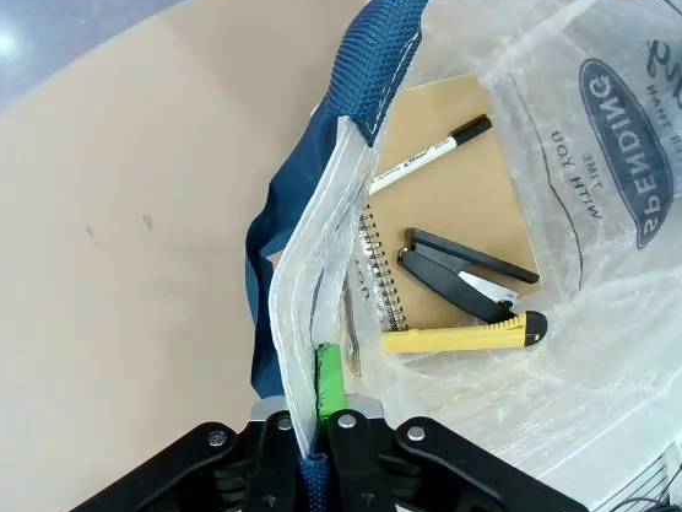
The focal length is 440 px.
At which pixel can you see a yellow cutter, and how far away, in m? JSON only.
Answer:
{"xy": [466, 333], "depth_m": 0.348}

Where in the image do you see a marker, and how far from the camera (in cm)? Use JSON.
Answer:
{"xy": [429, 155], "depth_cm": 36.3}

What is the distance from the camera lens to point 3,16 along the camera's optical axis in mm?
1146

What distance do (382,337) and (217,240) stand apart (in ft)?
0.537

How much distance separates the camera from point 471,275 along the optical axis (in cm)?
35.5

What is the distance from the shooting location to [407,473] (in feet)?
0.329

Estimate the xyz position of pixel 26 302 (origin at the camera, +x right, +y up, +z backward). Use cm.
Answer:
(-30.7, -4.4, -35.7)

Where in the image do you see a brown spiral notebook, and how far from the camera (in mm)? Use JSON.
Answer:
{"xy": [453, 176], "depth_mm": 379}

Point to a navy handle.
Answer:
(287, 213)

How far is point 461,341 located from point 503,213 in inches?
4.89

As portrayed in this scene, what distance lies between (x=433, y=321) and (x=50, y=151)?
0.392 m

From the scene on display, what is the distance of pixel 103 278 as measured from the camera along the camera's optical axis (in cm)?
36.4

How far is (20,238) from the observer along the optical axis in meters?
0.356

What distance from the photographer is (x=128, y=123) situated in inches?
14.38

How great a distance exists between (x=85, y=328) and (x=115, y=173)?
14.6 centimetres

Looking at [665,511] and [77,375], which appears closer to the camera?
[77,375]

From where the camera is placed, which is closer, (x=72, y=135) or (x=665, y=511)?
(x=72, y=135)

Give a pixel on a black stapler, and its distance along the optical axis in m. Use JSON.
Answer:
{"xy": [464, 264], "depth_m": 0.358}

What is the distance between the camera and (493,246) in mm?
378

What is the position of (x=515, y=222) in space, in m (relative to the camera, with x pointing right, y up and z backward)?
(0.159, 0.031, -0.384)

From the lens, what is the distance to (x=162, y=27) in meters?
0.367
